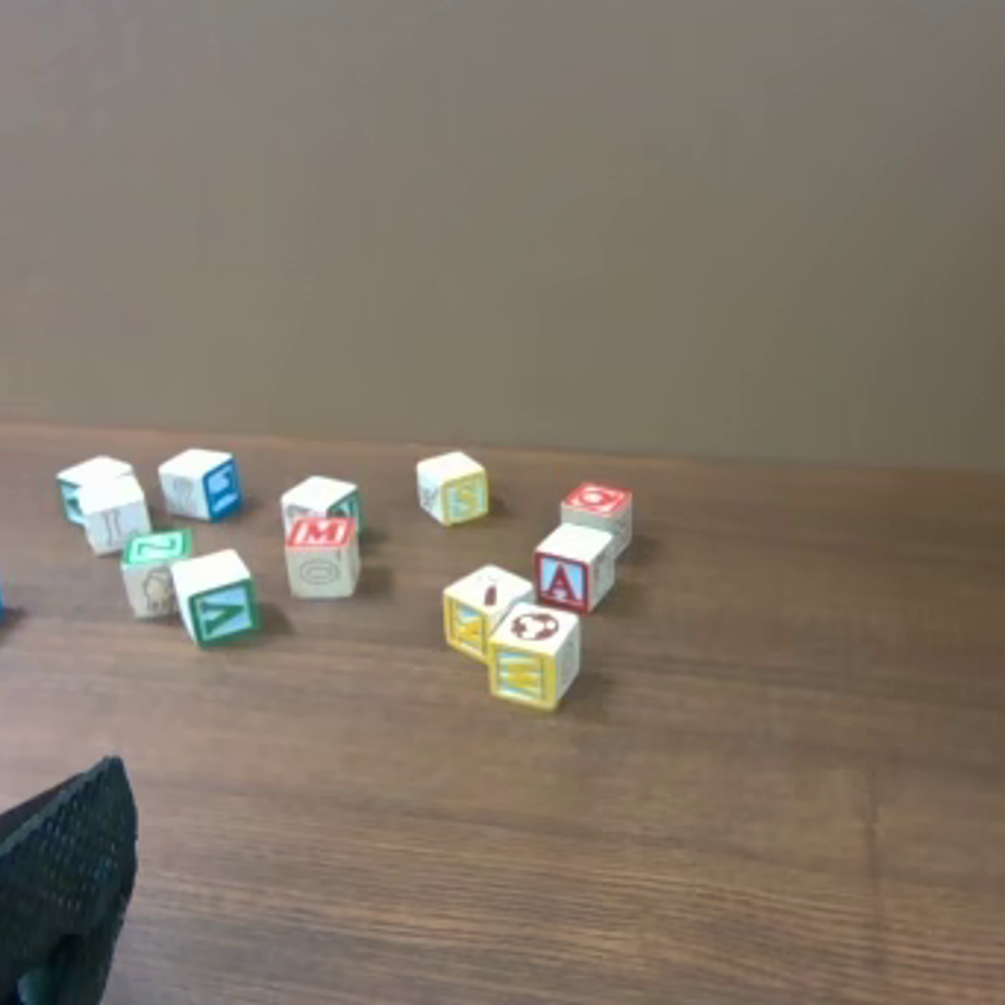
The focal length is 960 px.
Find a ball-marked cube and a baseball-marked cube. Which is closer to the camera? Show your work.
Ball-marked cube: pixel (489, 592), depth ~ 42.9 cm
Baseball-marked cube: pixel (201, 486), depth ~ 54.0 cm
Comparison: 42.9 < 54.0
Closer: ball-marked cube
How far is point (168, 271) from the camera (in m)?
0.628
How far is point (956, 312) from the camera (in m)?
0.580
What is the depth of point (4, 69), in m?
0.585
